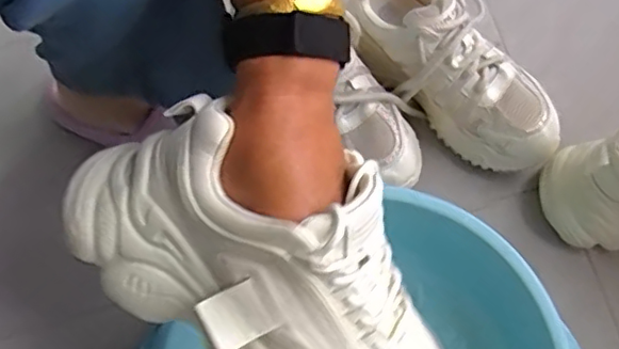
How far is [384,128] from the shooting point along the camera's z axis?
53.0cm

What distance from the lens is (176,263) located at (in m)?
0.36

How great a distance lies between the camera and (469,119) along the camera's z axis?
52.9 centimetres

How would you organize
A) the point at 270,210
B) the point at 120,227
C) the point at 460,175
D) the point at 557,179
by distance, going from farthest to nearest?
the point at 460,175 → the point at 557,179 → the point at 120,227 → the point at 270,210

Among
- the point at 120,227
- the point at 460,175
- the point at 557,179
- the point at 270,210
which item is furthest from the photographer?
the point at 460,175

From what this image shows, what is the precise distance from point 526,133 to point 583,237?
103 millimetres

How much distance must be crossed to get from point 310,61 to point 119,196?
5.21 inches

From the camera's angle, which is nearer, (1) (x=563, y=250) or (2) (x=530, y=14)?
(1) (x=563, y=250)

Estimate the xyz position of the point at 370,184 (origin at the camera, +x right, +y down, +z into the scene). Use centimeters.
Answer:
(3.4, 0.5, 33.3)

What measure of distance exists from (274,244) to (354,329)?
7.0 centimetres

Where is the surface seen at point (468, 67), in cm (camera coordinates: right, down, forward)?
(13.6, -9.1, 51.3)

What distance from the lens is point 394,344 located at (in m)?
0.37

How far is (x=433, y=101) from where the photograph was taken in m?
0.55

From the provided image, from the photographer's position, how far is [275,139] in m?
0.32

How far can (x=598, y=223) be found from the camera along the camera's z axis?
494 millimetres

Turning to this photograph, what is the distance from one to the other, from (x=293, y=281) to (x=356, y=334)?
0.05 meters

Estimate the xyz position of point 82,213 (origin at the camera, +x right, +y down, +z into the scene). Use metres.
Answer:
(-0.123, 0.021, 0.378)

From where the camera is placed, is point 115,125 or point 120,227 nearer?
point 120,227

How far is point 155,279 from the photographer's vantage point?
36.7 centimetres

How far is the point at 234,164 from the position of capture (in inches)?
13.25

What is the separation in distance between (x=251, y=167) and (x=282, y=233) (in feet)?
0.13
